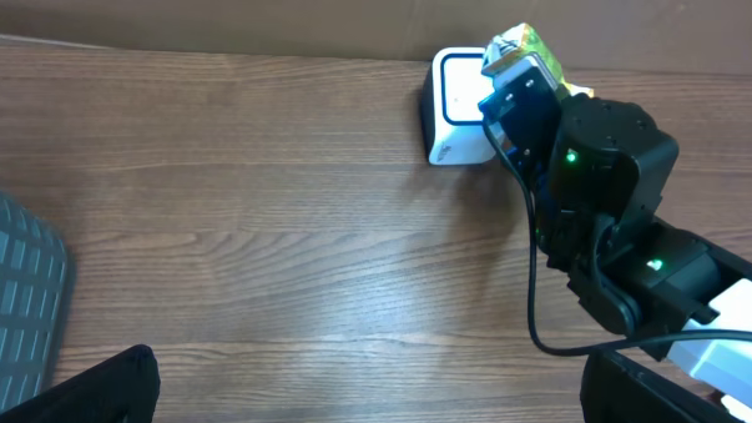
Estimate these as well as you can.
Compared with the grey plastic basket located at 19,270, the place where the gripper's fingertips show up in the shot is lower.
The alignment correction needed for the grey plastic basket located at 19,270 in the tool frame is 0.29 metres left and 0.11 metres down.
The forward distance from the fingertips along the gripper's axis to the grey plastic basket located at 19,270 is 0.21 metres.
